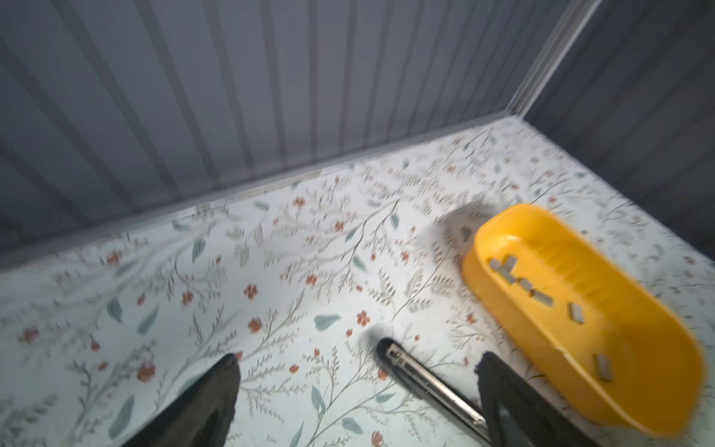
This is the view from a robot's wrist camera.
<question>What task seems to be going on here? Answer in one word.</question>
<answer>Grasping</answer>
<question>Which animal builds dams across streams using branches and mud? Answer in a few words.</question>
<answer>The beaver.</answer>
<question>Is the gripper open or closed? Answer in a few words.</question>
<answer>It is open.</answer>
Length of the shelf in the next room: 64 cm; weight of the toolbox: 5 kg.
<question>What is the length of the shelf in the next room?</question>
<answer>The shelf in the next room is 64 cm long.</answer>
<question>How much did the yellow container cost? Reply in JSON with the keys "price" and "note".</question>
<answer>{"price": null, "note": "The photo can't show what the container cost."}</answer>
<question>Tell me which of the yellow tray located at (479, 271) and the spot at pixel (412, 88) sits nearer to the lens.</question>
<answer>yellow tray located at (479, 271)</answer>
